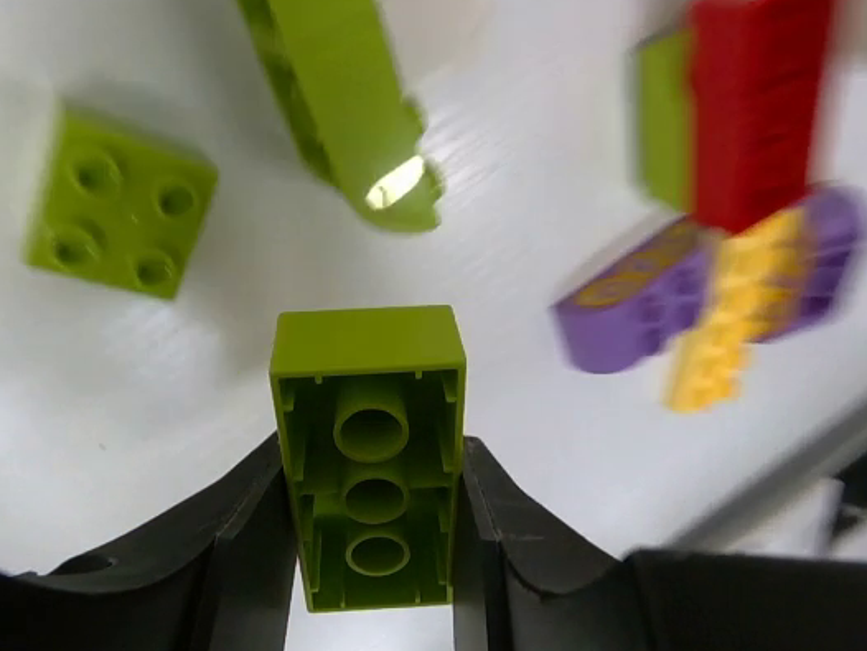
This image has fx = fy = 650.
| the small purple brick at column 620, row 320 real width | 3 centimetres. |
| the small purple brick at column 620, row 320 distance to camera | 22 centimetres. |
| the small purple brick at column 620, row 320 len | 6 centimetres. |
